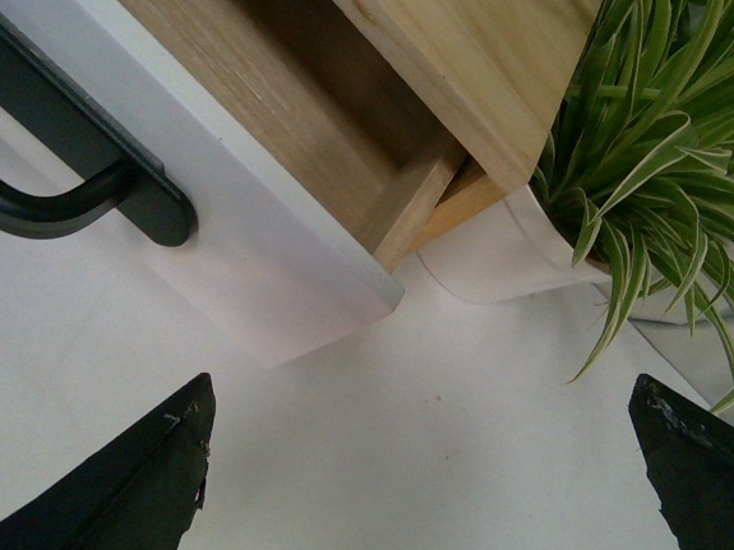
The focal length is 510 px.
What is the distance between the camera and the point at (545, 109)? 19.9 cm
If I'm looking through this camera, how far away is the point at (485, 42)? 18.8 cm
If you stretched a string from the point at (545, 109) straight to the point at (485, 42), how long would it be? 3.5 cm
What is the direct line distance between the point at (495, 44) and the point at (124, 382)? 24.4 cm
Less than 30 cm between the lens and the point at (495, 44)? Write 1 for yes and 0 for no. 1
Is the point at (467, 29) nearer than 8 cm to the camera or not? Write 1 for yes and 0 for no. 0
